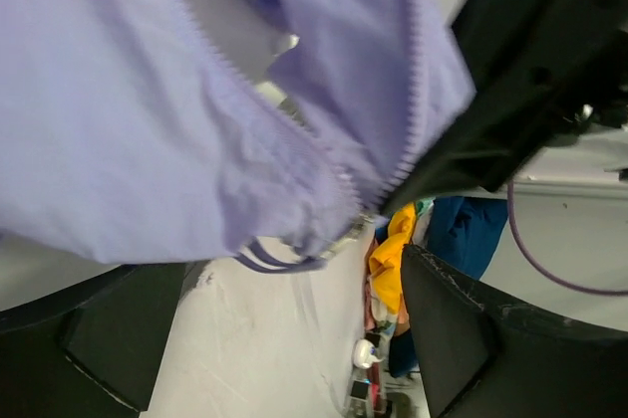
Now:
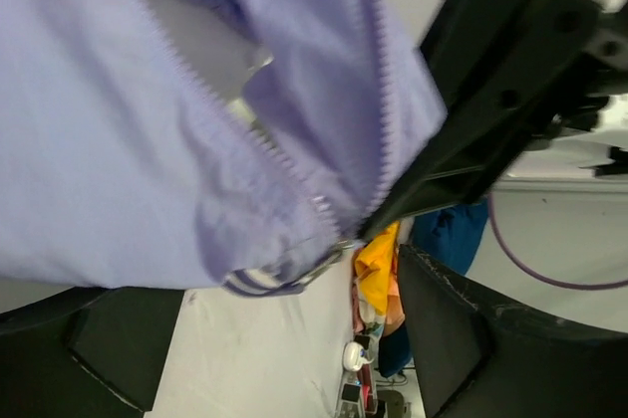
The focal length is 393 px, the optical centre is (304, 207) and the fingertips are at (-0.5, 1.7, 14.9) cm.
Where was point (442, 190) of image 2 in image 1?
[465, 174]
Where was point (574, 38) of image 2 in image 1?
[612, 15]
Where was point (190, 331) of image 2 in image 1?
[206, 311]
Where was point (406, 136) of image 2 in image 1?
[434, 110]
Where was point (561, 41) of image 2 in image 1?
[599, 17]
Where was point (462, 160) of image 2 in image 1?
[488, 142]
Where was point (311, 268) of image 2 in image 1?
[333, 242]
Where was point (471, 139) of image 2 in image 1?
[500, 118]
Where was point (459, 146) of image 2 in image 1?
[486, 125]
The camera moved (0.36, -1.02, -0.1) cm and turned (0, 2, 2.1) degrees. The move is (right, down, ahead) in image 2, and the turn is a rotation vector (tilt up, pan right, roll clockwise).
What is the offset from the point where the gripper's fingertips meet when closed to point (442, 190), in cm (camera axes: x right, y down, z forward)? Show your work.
In image 1: (465, 174)
Lens distortion: small
With the camera's turn undone = (465, 174) rotated by (0, -2, -2.1) degrees = (448, 169)
Parallax in y = 169 − 190 = -21 px
Pixels from centre = 169 − 207 = -38 px
Depth = (focal length × move down − pixels from centre × move ahead) / parallax = (393 × (-1.02) − (-38) × (-0.1)) / (-21) = (-400.86 − 3.8) / (-21) = -404.66 / (-21) = 19.3 cm
Right of the camera = (x − centre x) × depth / focal length = (442 − 304) × 19.3 / 393 = 6.8 cm
Down from the camera = (y − centre y) × depth / focal length = (190 − 207) × 19.3 / 393 = -0.8 cm
From the fingertips = (right, down, depth) − fingertips = (6.8, -0.8, 19.3) − (-0.5, 1.7, 14.9) = (7.3, -2.5, 4.4) cm
Is that point where the fingertips would close? no
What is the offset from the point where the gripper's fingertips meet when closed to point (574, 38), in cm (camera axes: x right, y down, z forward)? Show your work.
In image 1: (612, 15)
Lens distortion: small
With the camera's turn undone = (612, 15) rotated by (0, -2, -2.1) degrees = (583, 9)
Parallax in y = 9 − 38 = -29 px
Pixels from centre = 9 − 207 = -198 px
Depth = (focal length × move down − pixels from centre × move ahead) / parallax = (393 × (-1.02) − (-198) × (-0.1)) / (-29) = (-400.86 − 19.8) / (-29) = -420.66 / (-29) = 14.5 cm
Right of the camera ≈ 10.1 cm
Down from the camera ≈ -6.4 cm
From the fingertips = (right, down, depth) − fingertips = (10.1, -6.4, 14.5) − (-0.5, 1.7, 14.9) = (10.6, -8.1, -0.4) cm
Is that point where the fingertips would close? no
